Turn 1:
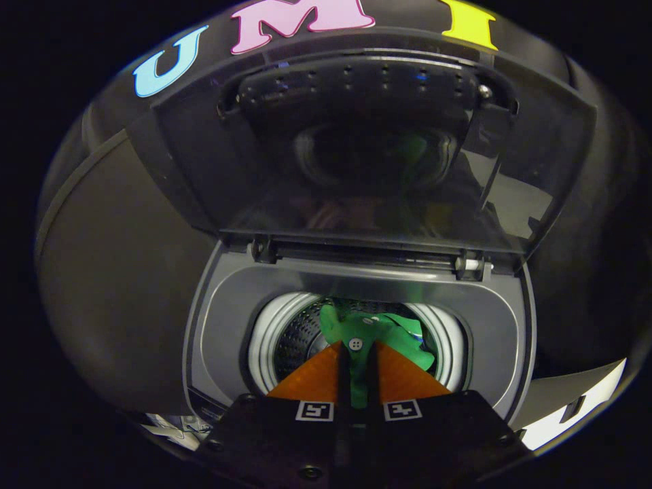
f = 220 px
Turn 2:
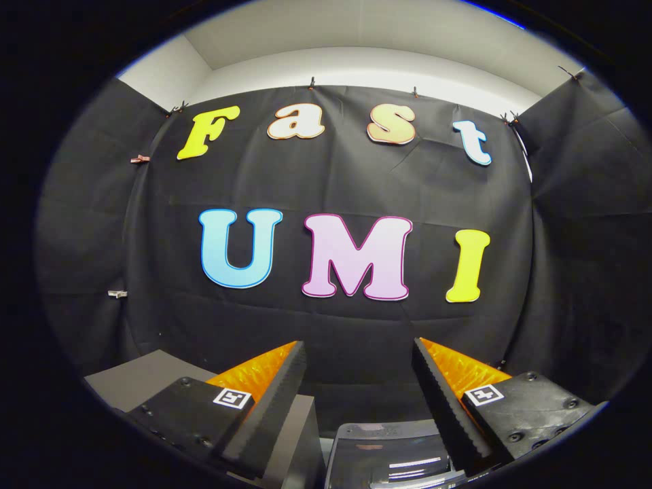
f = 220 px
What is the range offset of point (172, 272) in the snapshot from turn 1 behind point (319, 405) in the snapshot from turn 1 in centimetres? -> Point (172, 272) in the snapshot from turn 1 sits 16.1 centimeters further back.
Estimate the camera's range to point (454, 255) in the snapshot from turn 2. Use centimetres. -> Roughly 68.6 centimeters.
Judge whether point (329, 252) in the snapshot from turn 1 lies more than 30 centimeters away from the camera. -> No.
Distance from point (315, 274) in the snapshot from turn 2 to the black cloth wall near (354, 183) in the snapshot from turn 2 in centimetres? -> roughly 37.2 centimeters
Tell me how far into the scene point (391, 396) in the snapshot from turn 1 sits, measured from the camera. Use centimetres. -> Estimated at 7.4 centimeters.
